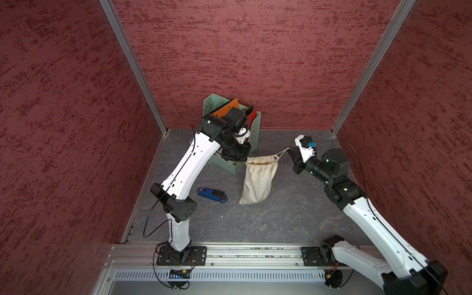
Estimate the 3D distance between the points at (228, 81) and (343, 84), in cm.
65.2
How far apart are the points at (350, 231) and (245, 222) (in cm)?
49.3
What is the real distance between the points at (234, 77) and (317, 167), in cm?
65.0
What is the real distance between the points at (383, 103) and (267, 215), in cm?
77.7
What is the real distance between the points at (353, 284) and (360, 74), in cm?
98.6
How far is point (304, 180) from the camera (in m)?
0.993
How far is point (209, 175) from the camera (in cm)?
101.1
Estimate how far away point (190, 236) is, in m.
0.809
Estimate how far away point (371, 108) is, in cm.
92.6
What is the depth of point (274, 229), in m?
0.831
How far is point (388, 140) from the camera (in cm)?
82.1
